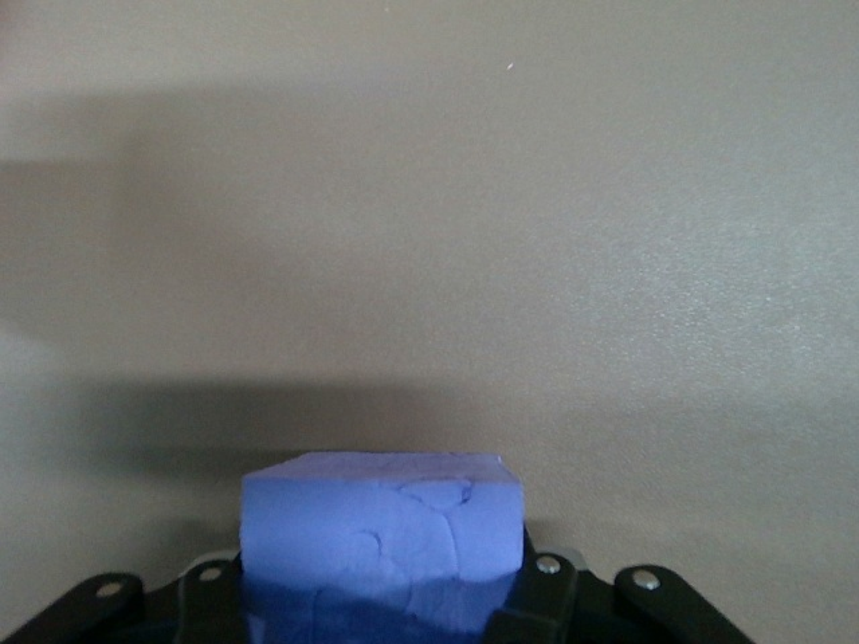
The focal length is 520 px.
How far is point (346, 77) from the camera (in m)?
0.180
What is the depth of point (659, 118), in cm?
16.8
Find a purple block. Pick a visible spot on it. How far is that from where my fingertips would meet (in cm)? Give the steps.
Where the fingertips would meet: pixel (398, 513), depth ≈ 16.4 cm
Purple block: pixel (377, 544), depth ≈ 10.4 cm
Forward = object depth - fingertip depth = 10.4 - 16.4 = -6.0 cm
Right of the fingertips ≈ 0.0 cm
Down from the fingertips ≈ -1.6 cm
Straight-line distance = √(forward² + right² + down²) = √((-6.0)² + 0.0² + (-1.6)²) = 6.2 cm
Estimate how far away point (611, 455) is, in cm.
16.3
